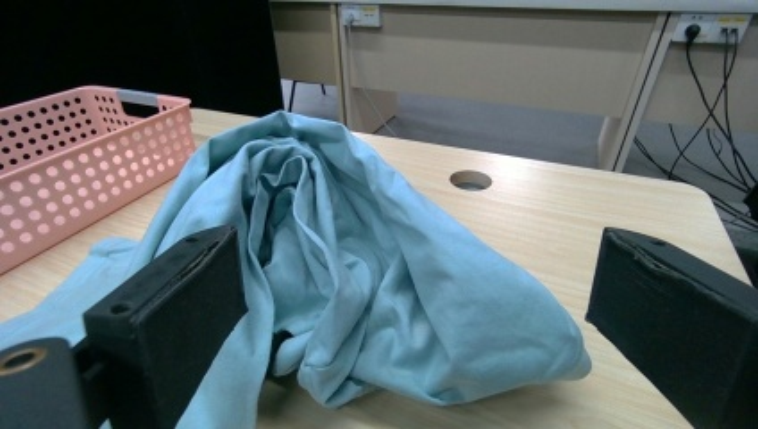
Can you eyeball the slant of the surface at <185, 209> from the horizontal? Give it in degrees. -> 35°.
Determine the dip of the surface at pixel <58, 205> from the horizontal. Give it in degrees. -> 87°.
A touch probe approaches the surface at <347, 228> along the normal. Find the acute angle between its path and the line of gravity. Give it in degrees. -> 48°.
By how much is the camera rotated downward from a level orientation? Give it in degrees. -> 34°.
